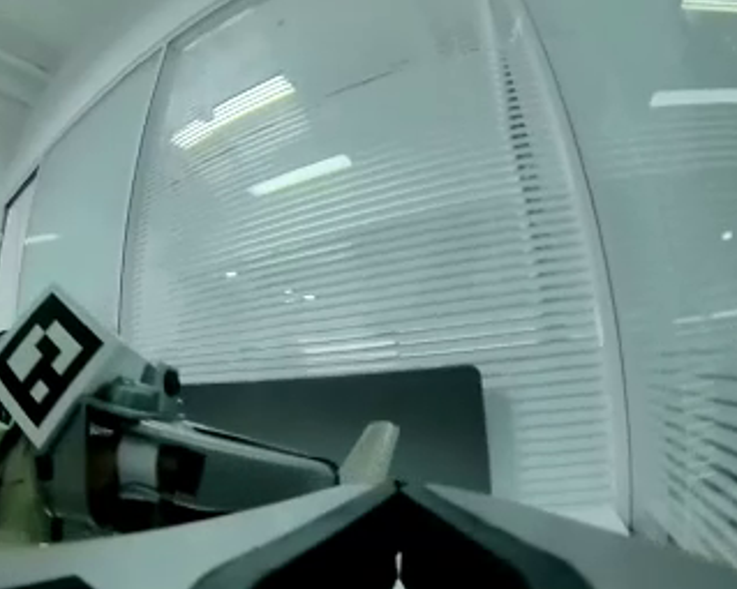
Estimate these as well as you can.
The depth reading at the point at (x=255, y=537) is 7cm.
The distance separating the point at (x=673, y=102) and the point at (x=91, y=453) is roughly 85cm.
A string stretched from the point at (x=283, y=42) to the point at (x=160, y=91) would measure 52cm.
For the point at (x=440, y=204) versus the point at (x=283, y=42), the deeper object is the point at (x=283, y=42).
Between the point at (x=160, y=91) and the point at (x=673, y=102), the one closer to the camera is the point at (x=673, y=102).
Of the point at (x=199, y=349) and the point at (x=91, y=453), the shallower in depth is the point at (x=91, y=453).
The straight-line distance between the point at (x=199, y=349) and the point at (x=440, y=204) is 64cm.
